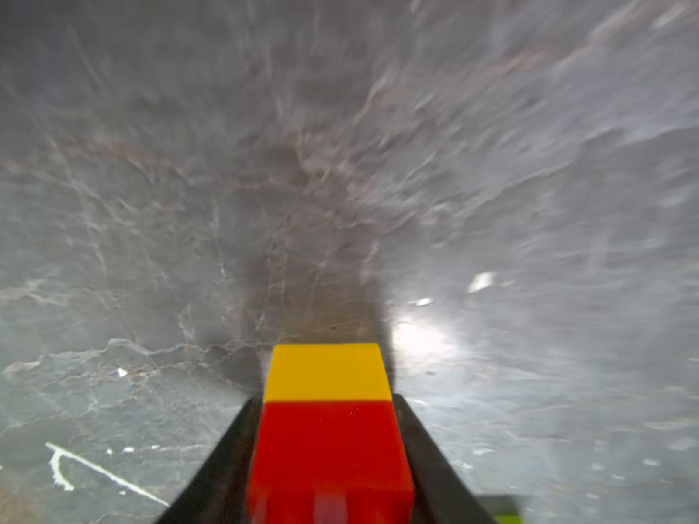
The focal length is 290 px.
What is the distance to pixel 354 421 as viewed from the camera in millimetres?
72

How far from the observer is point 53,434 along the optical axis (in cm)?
9.4

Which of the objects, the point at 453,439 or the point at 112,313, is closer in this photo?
the point at 112,313

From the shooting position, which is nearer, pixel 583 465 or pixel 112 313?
pixel 112 313

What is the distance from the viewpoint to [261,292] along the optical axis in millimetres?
80

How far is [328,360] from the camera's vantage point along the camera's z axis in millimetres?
84

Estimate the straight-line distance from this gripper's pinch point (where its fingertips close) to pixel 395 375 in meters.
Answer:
0.026

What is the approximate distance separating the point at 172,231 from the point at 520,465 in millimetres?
144

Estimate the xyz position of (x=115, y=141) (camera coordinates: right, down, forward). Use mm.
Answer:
(-53, -26, 61)

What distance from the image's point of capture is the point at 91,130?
60 mm

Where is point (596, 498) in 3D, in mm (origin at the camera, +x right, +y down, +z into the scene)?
(100, 90, 134)

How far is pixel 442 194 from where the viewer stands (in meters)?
0.074

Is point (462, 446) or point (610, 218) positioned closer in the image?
point (610, 218)

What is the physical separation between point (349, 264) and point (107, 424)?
3.86 inches

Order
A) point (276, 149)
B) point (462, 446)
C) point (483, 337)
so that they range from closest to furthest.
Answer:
point (276, 149) → point (483, 337) → point (462, 446)

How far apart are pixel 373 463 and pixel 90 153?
3.58 inches

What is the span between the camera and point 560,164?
0.074 m

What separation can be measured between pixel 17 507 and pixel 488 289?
7.49 inches

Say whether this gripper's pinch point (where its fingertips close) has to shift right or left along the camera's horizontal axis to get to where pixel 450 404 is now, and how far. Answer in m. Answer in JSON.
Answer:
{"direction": "right", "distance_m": 0.042}

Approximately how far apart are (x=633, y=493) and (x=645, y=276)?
10.0 centimetres

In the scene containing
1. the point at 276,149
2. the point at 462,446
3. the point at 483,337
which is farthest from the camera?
the point at 462,446

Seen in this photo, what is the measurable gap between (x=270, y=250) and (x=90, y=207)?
0.045 m

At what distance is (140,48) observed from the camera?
5.5 centimetres

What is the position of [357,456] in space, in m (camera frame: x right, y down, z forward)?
(0.001, 0.040, 0.066)

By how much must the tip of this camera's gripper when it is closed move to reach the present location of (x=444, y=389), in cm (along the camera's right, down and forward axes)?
(3.9, -0.8, 0.4)

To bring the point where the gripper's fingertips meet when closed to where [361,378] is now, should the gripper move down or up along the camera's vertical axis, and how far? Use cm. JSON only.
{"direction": "up", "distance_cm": 1.8}

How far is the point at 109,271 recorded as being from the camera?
73 millimetres
